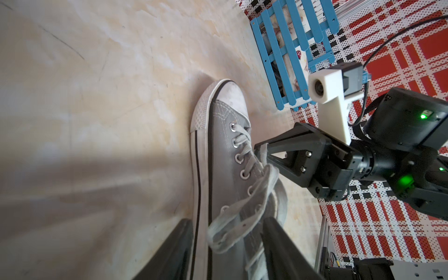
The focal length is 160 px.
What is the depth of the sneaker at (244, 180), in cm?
14.5
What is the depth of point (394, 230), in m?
0.568
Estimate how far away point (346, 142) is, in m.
0.192
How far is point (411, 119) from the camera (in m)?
0.182
